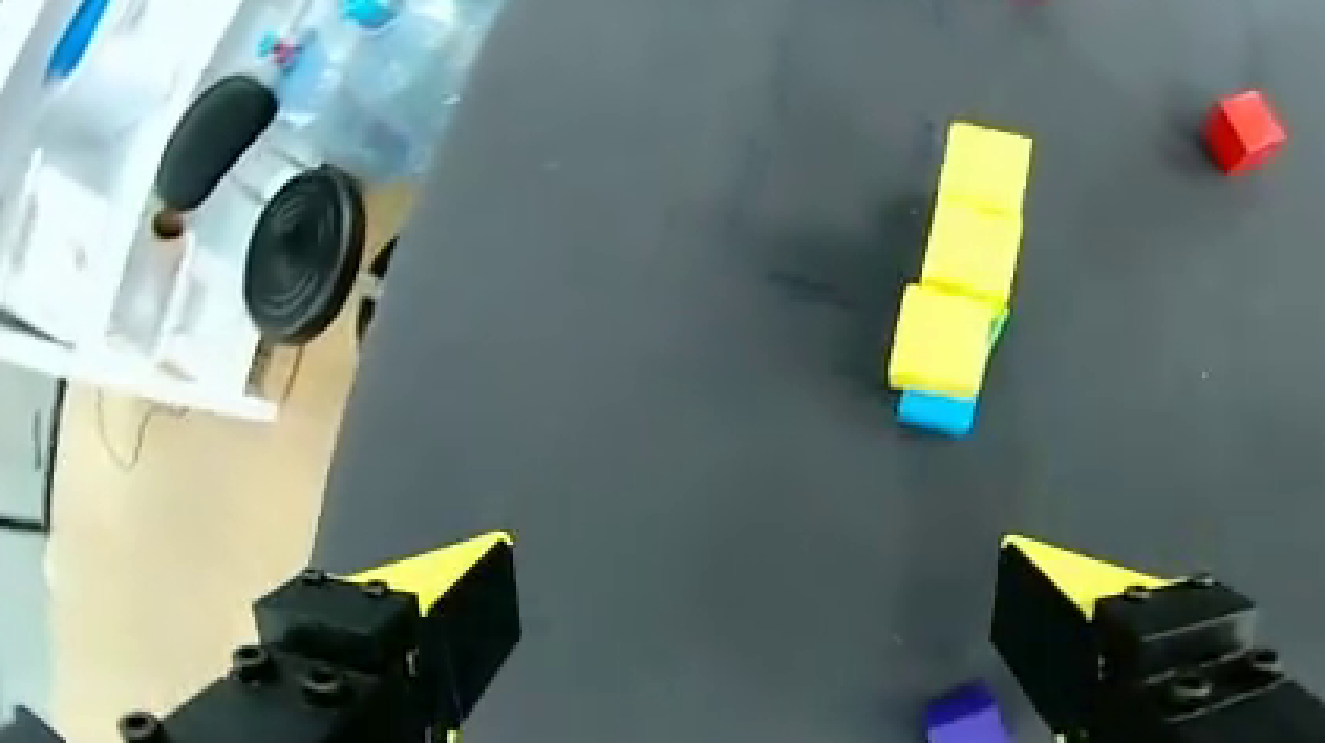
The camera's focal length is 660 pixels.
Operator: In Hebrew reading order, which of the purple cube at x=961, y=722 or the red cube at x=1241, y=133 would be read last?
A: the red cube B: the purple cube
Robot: B: the purple cube
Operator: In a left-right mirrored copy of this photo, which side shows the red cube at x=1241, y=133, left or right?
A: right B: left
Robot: B: left
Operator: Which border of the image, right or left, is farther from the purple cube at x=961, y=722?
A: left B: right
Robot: A: left
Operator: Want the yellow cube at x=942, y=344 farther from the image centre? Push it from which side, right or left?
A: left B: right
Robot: A: left
